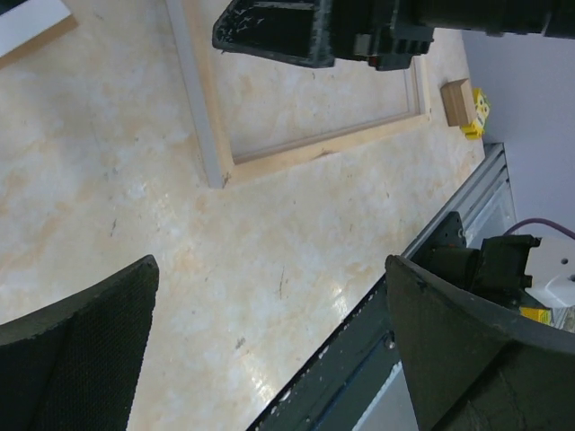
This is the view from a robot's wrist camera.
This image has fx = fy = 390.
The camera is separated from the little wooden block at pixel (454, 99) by 56.6 centimetres.
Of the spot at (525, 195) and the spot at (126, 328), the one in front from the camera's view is the spot at (126, 328).
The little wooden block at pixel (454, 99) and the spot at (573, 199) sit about 32.6 centimetres from each other.
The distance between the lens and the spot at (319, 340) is 42.4 centimetres.
